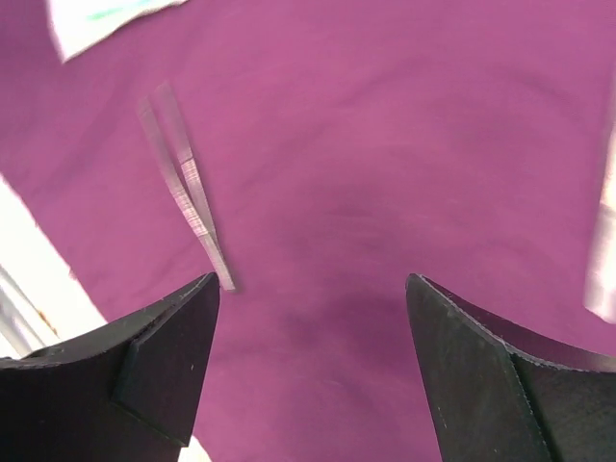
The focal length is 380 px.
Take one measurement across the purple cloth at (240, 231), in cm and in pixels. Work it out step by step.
Real size ~ 32.0 cm
Edge pixels: (45, 231), (591, 231)
Size in the image = 591 - 45 = 546 px
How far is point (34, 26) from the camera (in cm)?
24.9
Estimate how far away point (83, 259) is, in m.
0.24
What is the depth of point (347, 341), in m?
0.20
